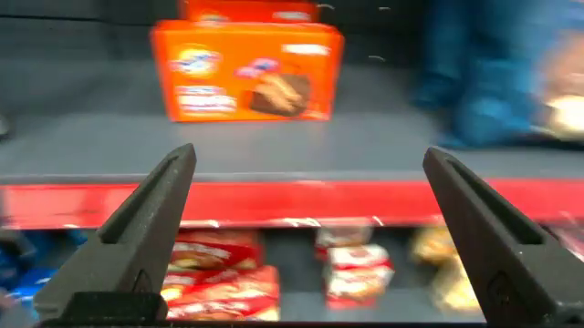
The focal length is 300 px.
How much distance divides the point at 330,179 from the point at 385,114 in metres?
0.145

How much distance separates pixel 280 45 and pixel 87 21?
1.148 feet

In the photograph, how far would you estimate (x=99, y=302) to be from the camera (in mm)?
58

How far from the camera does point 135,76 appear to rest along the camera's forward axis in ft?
1.448

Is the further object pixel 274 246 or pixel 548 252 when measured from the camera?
pixel 274 246

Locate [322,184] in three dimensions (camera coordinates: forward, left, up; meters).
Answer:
(0.279, -0.028, -0.020)

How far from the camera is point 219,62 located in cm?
30.4

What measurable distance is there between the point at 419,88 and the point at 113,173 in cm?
37.3

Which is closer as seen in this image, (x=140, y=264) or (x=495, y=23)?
(x=140, y=264)

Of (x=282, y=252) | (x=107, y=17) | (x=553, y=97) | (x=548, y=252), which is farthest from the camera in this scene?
(x=282, y=252)

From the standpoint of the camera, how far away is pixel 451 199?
4.08 inches

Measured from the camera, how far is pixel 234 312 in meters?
0.519

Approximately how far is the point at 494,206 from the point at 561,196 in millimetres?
287

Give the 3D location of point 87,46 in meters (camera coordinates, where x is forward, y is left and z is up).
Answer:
(0.472, 0.328, 0.188)

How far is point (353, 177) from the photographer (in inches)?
11.11

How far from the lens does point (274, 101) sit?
33.9 cm

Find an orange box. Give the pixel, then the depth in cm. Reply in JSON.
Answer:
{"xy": [245, 72], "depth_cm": 31.4}

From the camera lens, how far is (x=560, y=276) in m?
0.068
